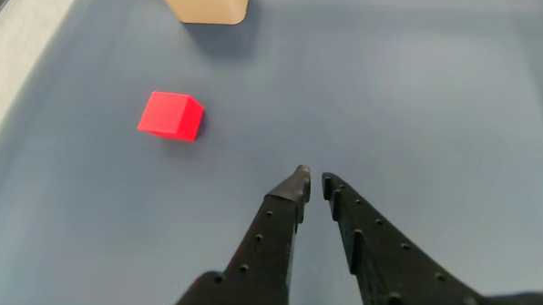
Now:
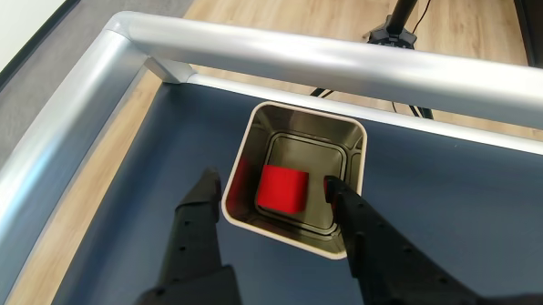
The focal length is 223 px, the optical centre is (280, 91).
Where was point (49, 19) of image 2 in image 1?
out of view
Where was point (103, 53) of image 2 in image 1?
out of view
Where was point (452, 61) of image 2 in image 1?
out of view
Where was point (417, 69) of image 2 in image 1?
out of view
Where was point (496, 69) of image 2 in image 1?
out of view
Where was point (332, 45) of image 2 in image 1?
out of view
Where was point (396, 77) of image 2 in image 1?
out of view
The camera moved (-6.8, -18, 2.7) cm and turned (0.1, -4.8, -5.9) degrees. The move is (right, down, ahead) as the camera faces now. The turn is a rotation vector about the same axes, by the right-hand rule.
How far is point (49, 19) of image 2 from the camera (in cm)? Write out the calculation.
Match in image 1: out of view, so can't triangulate
Depth by eye ≈ 120.2 cm
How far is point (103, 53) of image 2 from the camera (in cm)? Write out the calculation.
Match in image 1: out of view, so can't triangulate
Depth by eye ≈ 15.9 cm
